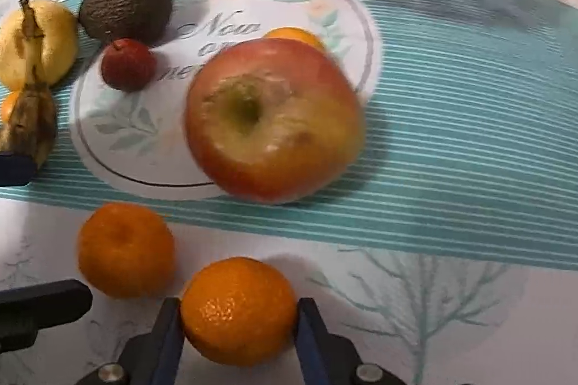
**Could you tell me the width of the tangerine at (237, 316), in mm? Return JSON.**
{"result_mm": 38}

